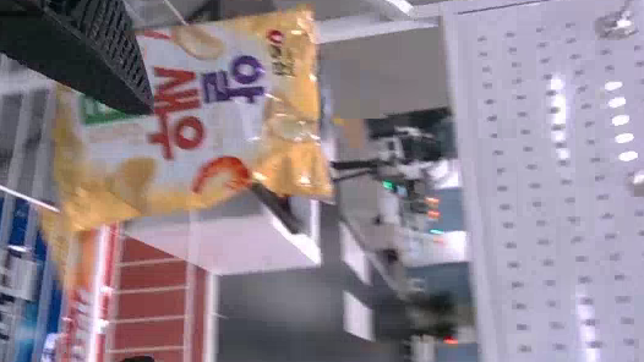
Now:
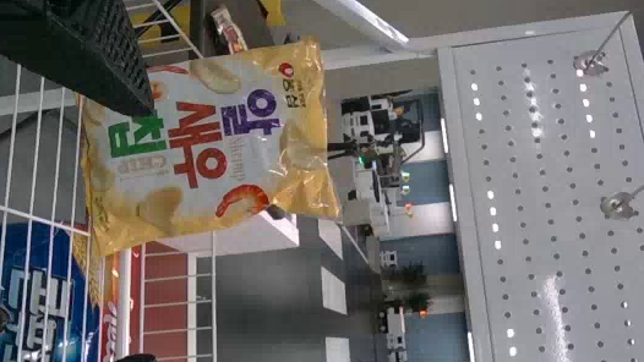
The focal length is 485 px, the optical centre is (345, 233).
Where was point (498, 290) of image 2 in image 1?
[508, 277]
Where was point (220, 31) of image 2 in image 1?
hidden
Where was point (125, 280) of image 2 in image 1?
[99, 266]
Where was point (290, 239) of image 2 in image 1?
[310, 257]
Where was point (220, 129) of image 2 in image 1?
[200, 96]
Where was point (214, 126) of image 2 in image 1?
[193, 93]
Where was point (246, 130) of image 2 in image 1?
[227, 97]
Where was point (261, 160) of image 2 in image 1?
[242, 130]
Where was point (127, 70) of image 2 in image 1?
on the gripper
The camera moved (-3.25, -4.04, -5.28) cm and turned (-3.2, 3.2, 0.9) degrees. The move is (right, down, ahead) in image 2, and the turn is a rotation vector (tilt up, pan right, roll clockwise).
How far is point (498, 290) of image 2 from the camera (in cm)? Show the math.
Match in image 1: (508, 277)
Lens distortion: small
With the camera's turn undone = (508, 277) rotated by (3.2, -3.2, -0.9) degrees = (478, 247)
Parallax in y = 247 − 290 = -43 px
Pixels from centre = 247 − 233 = 14 px
Depth = (focal length × move down − pixels from centre × move ahead) ÷ parallax = (485 × (-4.04) − 14 × (-5.28)) ÷ (-43) = (-1959.4 − (-73.92)) ÷ (-43) = -1885.48 ÷ (-43) = 43.8 cm
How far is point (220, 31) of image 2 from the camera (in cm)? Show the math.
Match in image 1: hidden, so can't triangulate
Depth ≈ 129.5 cm
